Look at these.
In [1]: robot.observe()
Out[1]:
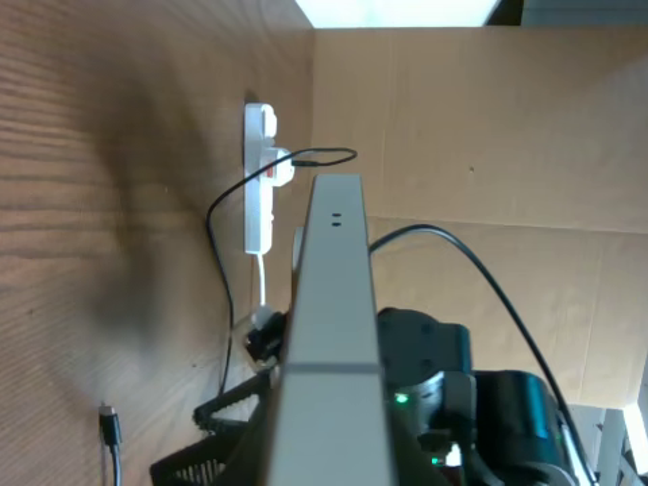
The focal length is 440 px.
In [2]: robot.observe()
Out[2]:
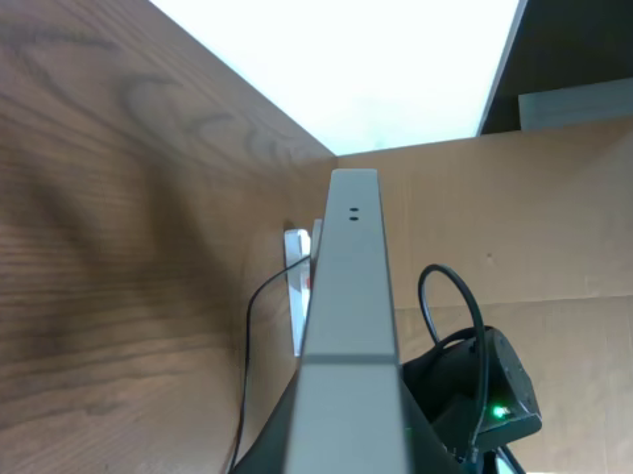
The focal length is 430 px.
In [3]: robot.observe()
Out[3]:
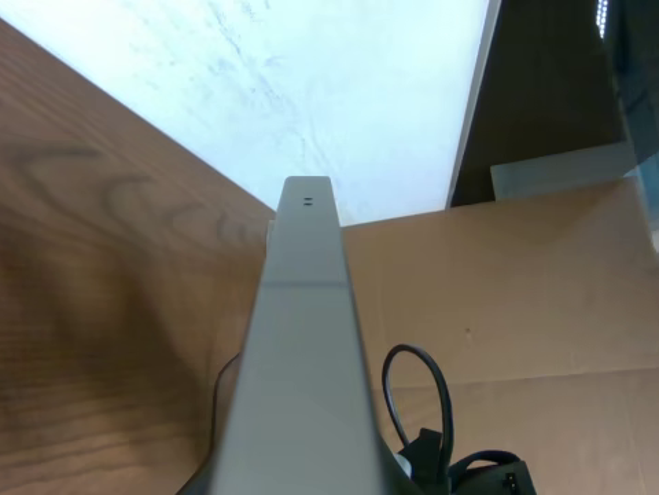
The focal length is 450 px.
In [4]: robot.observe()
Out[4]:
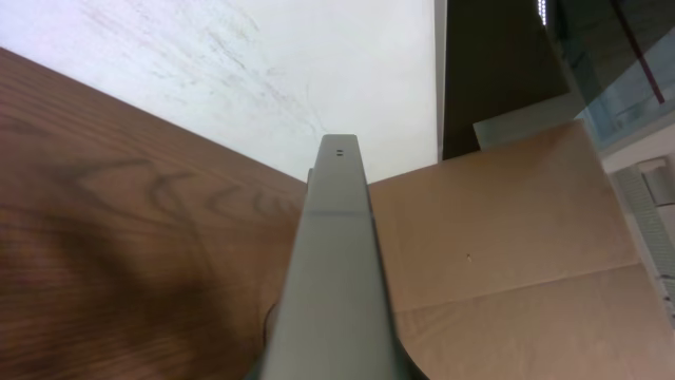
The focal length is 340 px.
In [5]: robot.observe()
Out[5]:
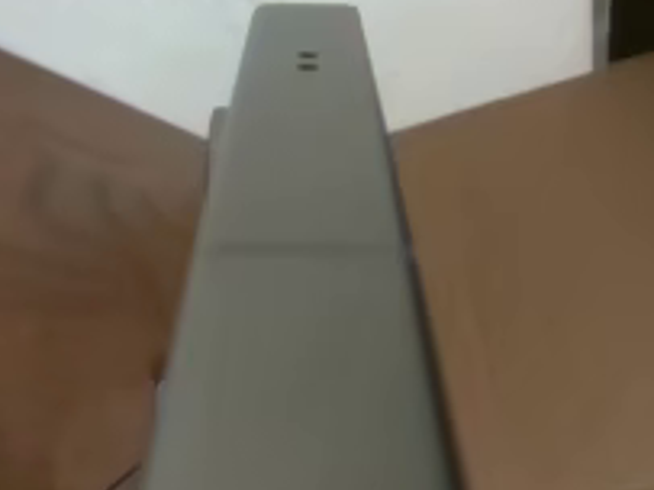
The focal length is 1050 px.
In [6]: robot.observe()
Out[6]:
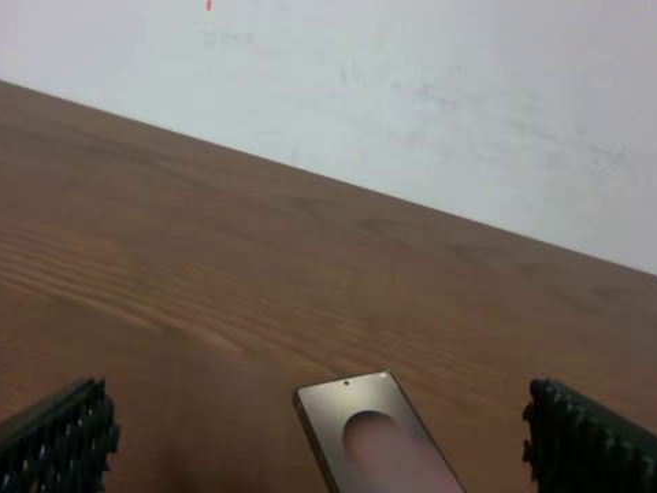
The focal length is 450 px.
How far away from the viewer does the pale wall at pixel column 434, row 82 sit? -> about 54.9 cm
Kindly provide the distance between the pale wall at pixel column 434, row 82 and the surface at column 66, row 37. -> about 46.2 cm
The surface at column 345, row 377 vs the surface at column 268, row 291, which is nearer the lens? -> the surface at column 345, row 377
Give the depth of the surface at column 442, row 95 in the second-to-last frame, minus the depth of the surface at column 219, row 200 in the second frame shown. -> 50.4 cm
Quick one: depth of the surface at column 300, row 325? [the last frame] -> about 35.4 cm
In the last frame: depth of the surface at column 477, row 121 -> about 56.8 cm
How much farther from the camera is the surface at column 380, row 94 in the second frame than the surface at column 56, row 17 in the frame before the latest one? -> 12.1 cm
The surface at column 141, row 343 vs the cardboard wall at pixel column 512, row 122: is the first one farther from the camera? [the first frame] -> no
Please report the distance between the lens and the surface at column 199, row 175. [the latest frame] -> about 51.6 cm
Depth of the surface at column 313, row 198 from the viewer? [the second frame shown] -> about 91.8 cm
